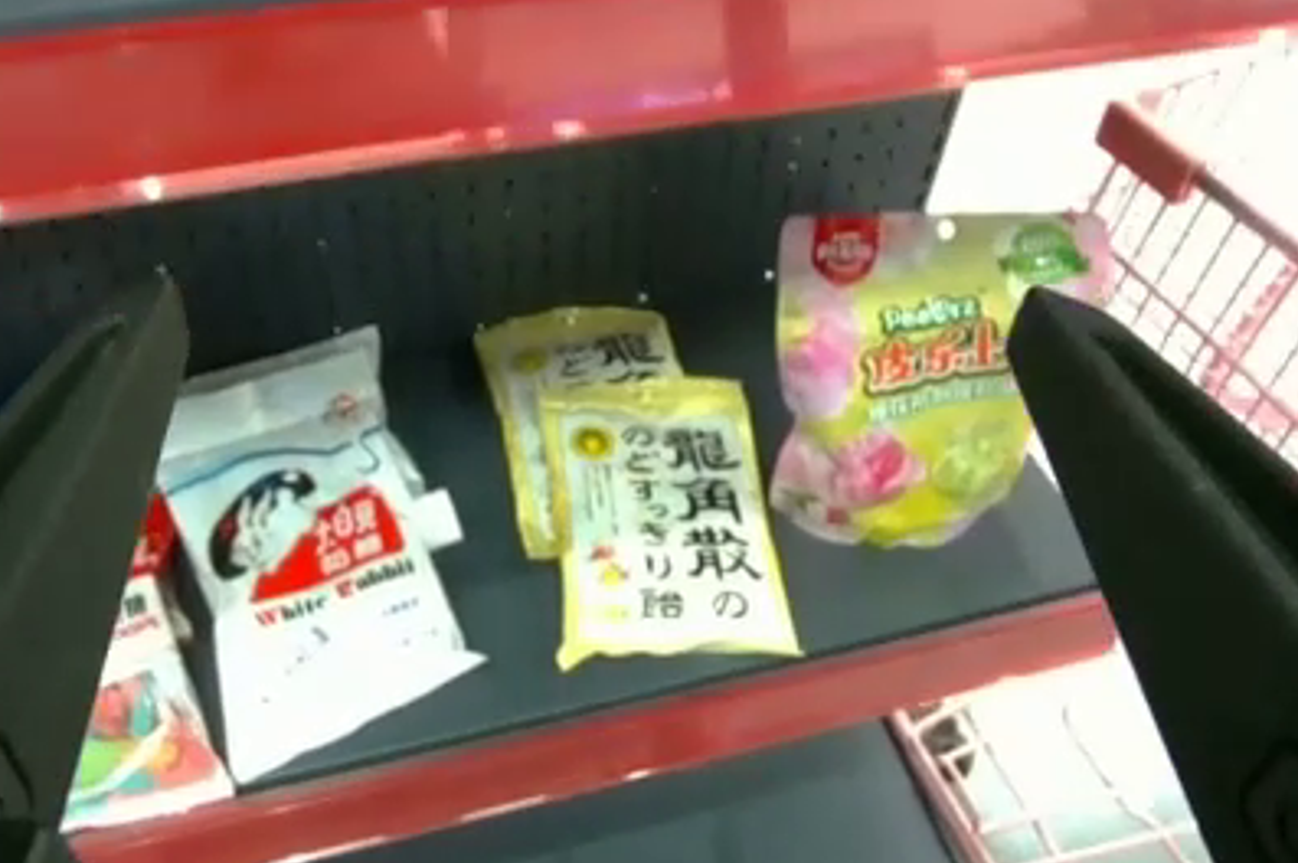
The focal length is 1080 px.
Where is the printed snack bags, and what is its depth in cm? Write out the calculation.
Location: (675, 514)
Opposite edges: (556, 527), (768, 510)
Size in the image = √((768 - 556)² + (527 - 510)²) = 213 px
Actual size ≈ 12.6 cm
Depth = focal length × actual size / size in the image = 1080 × 12.6 / 213 = 63.9 cm
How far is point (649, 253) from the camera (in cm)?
73.8
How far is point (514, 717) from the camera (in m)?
0.562
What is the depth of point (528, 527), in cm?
63.3
